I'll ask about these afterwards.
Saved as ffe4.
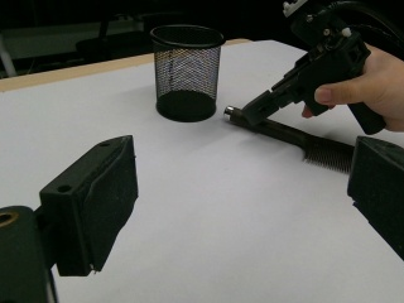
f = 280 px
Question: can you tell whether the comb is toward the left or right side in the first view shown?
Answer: Right.

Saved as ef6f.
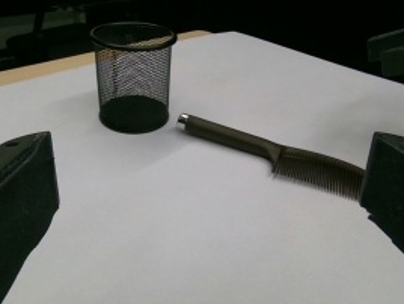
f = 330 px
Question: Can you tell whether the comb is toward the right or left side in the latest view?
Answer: Right.

